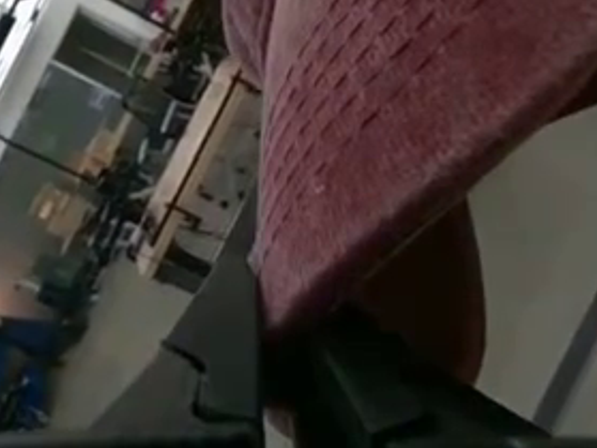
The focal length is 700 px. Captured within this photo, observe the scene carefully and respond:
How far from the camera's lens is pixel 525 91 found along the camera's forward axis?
77 mm

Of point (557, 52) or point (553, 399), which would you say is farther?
point (553, 399)

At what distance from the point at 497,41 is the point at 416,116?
0.012 meters

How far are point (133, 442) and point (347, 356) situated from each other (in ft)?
0.135

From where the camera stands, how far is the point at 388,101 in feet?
0.283

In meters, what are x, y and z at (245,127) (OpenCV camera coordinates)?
(-0.257, -0.452, 3.220)

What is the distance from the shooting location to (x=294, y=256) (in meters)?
0.091

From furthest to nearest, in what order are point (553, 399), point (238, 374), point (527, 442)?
1. point (553, 399)
2. point (238, 374)
3. point (527, 442)

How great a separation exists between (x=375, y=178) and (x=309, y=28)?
26 millimetres

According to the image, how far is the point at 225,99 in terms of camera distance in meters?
2.966

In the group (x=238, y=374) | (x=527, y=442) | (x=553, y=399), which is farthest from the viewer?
(x=553, y=399)

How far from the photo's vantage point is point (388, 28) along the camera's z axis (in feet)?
0.289

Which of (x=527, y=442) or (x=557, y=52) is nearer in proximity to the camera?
(x=527, y=442)

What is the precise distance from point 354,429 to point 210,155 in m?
2.953

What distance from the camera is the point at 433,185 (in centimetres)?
8.1

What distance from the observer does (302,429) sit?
0.290 ft

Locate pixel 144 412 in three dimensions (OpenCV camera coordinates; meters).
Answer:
(-0.014, 0.017, 0.062)

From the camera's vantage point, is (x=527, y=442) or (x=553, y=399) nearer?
(x=527, y=442)

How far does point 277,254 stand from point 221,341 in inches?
0.78

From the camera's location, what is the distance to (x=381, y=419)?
2.55 inches

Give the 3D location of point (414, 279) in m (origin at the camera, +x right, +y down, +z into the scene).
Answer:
(0.018, 0.009, 0.117)

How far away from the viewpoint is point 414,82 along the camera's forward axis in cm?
8.5

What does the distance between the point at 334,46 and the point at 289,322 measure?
0.037 metres
